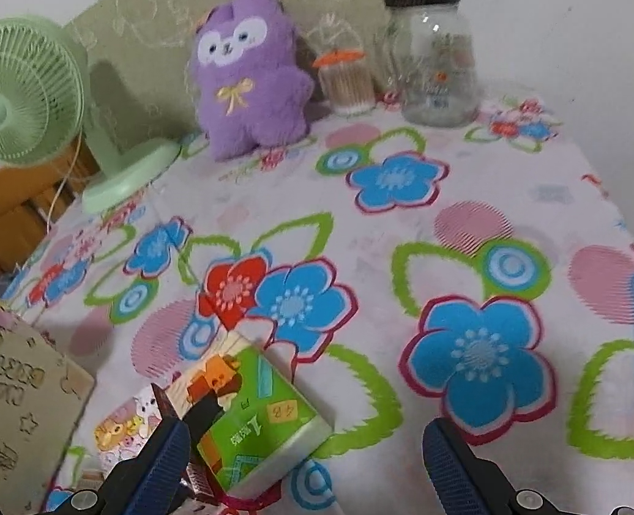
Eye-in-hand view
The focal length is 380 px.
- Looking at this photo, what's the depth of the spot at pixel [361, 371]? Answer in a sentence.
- From the viewpoint of this photo, the spot at pixel [361, 371] is 0.181 meters away.
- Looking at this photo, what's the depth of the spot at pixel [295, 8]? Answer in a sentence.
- From the viewpoint of this photo, the spot at pixel [295, 8] is 0.414 meters away.
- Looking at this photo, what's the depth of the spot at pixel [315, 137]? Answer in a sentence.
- From the viewpoint of this photo, the spot at pixel [315, 137] is 0.403 meters away.
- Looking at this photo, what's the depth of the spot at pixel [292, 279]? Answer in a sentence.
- From the viewpoint of this photo, the spot at pixel [292, 279] is 0.245 meters away.
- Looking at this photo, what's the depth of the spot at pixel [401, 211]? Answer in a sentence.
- From the viewpoint of this photo, the spot at pixel [401, 211] is 0.267 meters away.
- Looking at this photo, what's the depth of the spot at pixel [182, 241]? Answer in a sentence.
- From the viewpoint of this photo, the spot at pixel [182, 241] is 0.323 meters away.
